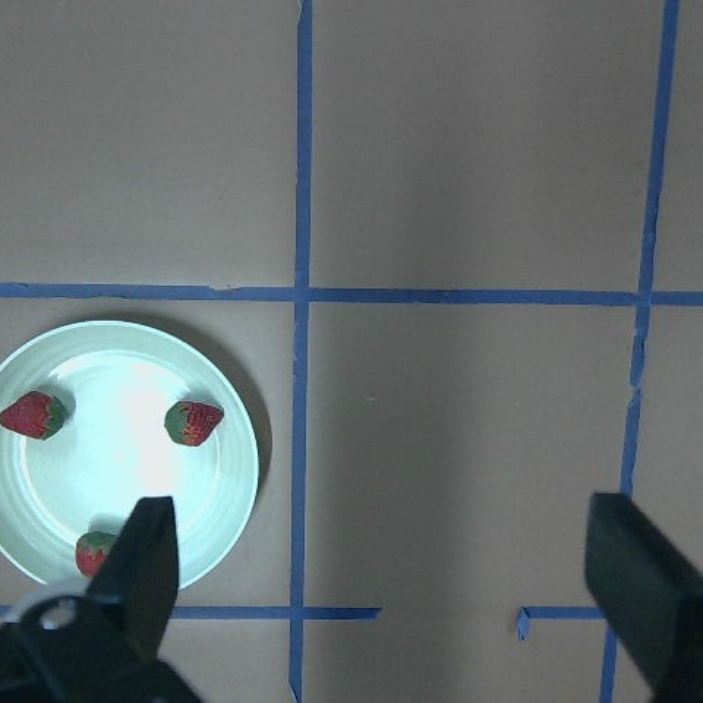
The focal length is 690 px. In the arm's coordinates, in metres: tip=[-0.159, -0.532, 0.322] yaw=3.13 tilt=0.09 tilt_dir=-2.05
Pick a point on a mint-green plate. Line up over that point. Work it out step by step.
Mint-green plate: at (41, 491)
Spot straight below the gripper: (339, 346)
Gap right in the picture ≈ -0.211 m
Gap up in the picture ≈ -0.099 m
Picture right, in the arm's axes = (cos(yaw), sin(yaw)) = (cos(3.13), sin(3.13)) = (-1.000, 0.012)
Picture up, in the arm's axes = (-sin(yaw), cos(yaw)) = (-0.012, -1.000)
Move = gap right × picture right + gap up × picture up = -0.211 × (-1.000, 0.012) + (-0.099) × (-0.012, -1.000) = (0.212, 0.096) m
Target = tip + move = (-0.159, -0.532) + (0.212, 0.096) = (0.053, -0.436) m
Length of the move = √(0.212² + 0.096²) = 0.233 m
Already lined up (within 0.02 m)? 0.233 ≥ 0.02, so no
